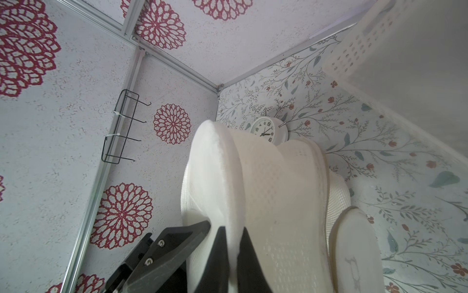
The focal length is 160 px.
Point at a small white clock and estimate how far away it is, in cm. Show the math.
Location: (265, 128)
Endpoints: (254, 120), (288, 137)
Size in the image = √((288 - 254)² + (137 - 120)²) = 38 px
Physical size ≈ 11.2 cm
Depth = focal length × physical size / size in the image = 160 × 11.2 / 38 = 47.2 cm
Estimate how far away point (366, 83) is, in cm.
35.9
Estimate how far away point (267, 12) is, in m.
0.480
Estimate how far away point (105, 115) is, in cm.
56.9
